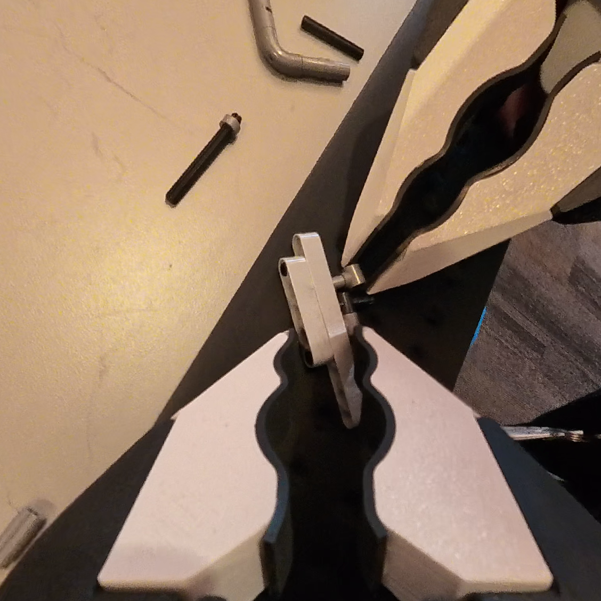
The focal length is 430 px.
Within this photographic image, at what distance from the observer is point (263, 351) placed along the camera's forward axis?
11.7cm

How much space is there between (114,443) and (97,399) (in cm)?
1.6

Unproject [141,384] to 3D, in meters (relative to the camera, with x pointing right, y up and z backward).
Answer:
(-0.055, -0.032, -0.152)

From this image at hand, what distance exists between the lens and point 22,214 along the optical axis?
0.156 meters

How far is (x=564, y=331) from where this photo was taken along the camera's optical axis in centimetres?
170.7

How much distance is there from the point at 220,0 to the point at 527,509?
22.6 centimetres

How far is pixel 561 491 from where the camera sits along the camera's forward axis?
0.225ft

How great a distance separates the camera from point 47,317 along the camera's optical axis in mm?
148

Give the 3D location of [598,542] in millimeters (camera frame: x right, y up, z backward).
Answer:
(47, -39, -59)

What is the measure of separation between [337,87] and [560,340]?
182.0 cm

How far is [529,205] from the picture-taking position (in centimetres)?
13.7

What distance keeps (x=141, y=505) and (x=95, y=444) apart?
0.082 m

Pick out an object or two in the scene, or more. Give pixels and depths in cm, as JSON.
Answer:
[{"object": "black axle", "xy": [204, 160], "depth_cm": 18.1}, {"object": "short black rod", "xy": [334, 39], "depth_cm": 22.4}, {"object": "small grey pin", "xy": [349, 276], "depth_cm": 16.4}]

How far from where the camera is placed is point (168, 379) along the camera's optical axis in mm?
155

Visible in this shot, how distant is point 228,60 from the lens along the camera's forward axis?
20.4cm
